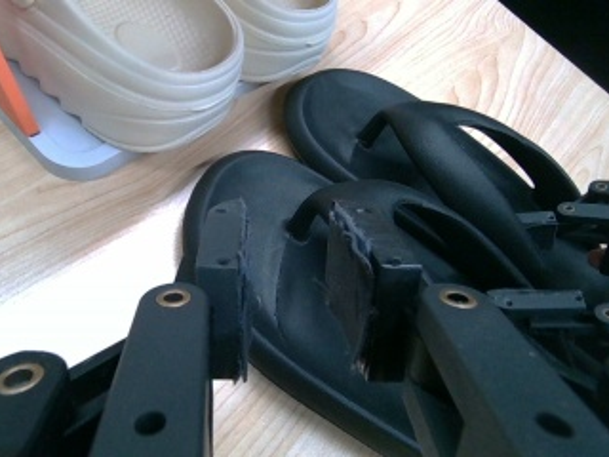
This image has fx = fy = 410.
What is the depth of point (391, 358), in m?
0.085
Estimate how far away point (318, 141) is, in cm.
25.4
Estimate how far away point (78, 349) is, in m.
0.178
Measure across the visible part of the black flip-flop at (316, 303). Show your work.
True size ~ 10.9 cm
Edges: (269, 376), (395, 183)
Size in the image = sqrt((395 - 269)**2 + (376 - 183)**2) = 230 px
